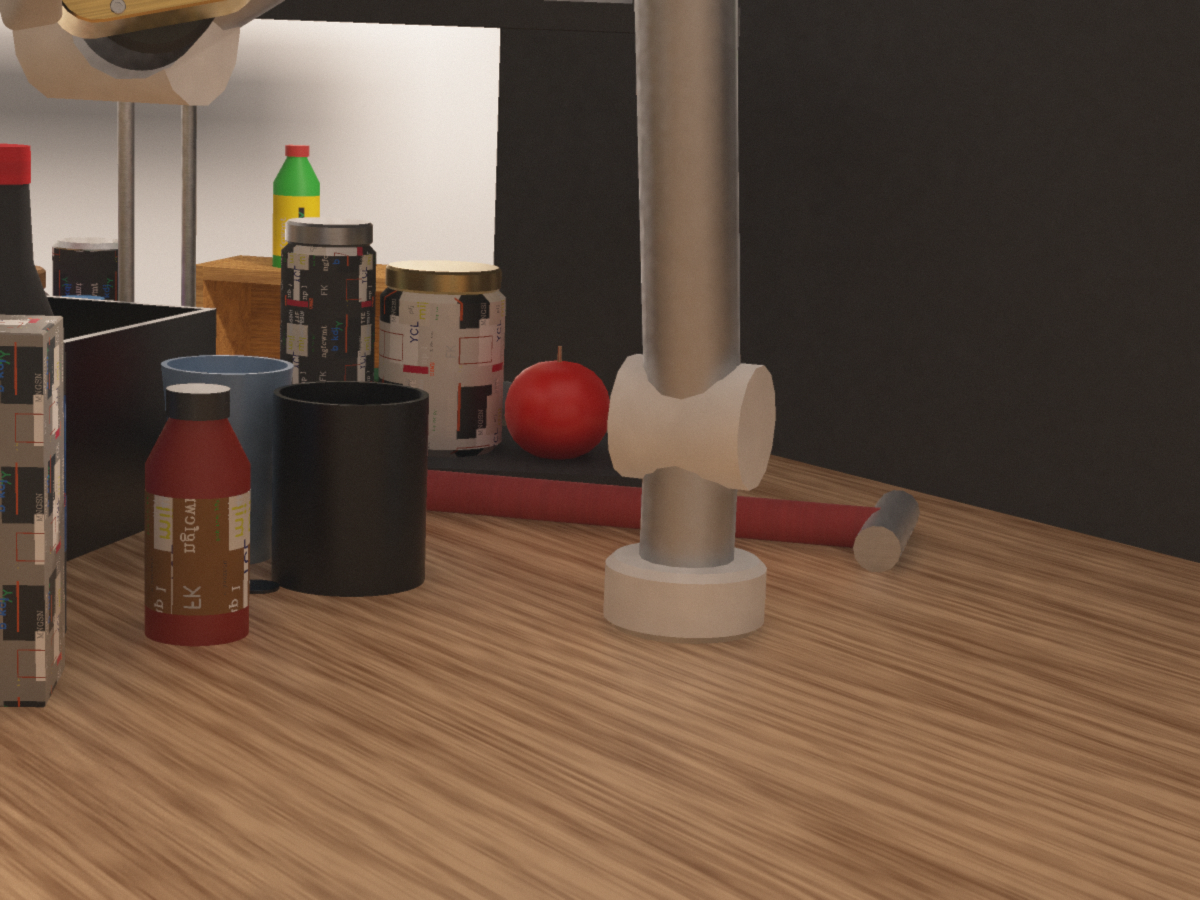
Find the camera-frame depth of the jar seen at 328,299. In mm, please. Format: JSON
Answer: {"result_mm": 1457}
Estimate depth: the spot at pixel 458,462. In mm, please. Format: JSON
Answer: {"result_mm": 1444}
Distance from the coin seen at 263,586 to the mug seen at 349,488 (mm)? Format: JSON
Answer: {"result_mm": 72}
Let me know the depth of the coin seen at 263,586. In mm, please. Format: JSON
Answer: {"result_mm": 1165}
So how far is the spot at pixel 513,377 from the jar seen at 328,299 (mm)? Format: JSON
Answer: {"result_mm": 421}
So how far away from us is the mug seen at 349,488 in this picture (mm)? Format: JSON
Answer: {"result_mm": 1148}
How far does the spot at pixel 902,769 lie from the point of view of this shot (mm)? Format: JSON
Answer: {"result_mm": 914}
